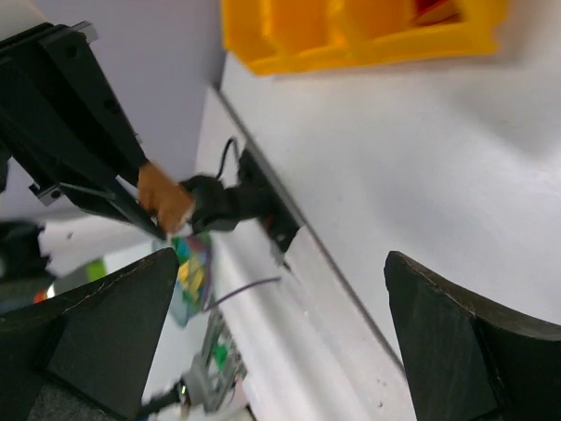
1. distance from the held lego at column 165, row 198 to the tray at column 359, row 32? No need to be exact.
~23 cm
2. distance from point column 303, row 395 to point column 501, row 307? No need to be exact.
~67 cm
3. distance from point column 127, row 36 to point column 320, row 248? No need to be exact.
~49 cm
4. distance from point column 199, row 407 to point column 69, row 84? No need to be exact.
~112 cm
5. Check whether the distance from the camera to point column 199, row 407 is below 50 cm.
no
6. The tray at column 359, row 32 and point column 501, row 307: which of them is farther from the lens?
the tray at column 359, row 32
